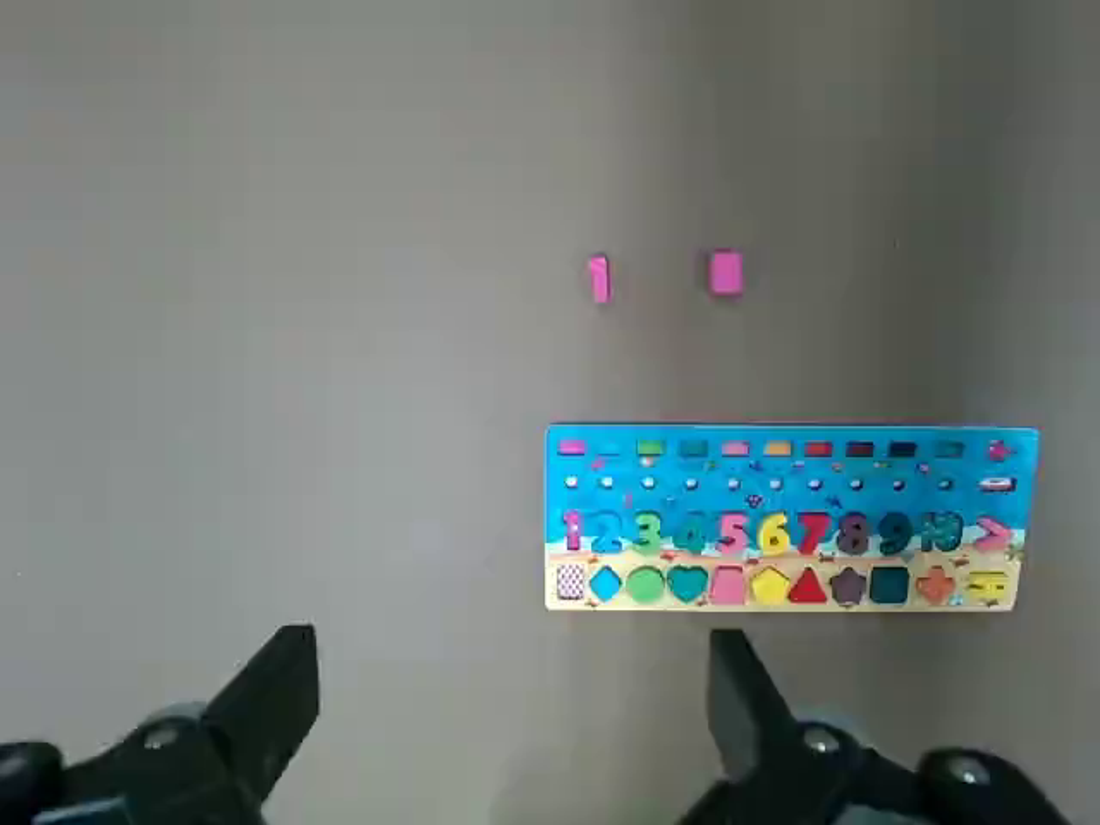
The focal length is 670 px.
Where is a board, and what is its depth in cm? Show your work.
Location: (793, 514)
Edge pixels: (543, 518), (1030, 518)
Span in the image = 1030 - 543 = 487 px
Actual span: about 45.3 cm
Distance = focal length * actual span / span in the image = 670 * 45.3 / 487 = 62.3 cm
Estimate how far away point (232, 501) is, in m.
0.622
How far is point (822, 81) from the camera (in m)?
0.550
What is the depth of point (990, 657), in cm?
64.1
